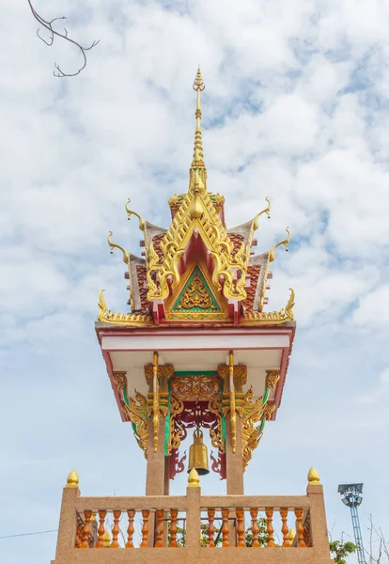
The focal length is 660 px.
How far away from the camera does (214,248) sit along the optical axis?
11266mm

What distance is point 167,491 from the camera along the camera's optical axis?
35.8 ft

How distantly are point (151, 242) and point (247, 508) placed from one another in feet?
17.5

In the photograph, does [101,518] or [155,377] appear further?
[155,377]

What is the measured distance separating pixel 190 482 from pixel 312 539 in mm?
1698

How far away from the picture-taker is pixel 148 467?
1006 cm

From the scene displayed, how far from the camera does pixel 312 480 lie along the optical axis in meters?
8.70

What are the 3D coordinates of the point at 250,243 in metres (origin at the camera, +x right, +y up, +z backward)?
(1.07, 0.73, -12.59)

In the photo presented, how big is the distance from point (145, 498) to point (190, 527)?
0.70 meters

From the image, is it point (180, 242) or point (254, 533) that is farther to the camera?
point (180, 242)

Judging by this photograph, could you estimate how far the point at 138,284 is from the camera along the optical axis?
12039 mm

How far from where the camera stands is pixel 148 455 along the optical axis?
1020cm

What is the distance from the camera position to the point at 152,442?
10305 millimetres

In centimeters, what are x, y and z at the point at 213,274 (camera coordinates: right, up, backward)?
(33, 14, -1112)

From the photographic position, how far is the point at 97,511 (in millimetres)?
8578

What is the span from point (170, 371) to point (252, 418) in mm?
1547

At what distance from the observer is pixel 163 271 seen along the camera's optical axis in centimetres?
1102

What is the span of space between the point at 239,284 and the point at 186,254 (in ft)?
3.88

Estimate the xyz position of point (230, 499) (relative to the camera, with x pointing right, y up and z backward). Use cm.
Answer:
(47, -283, -853)

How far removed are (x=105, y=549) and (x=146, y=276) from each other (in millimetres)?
5127

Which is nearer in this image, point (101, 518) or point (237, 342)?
point (101, 518)
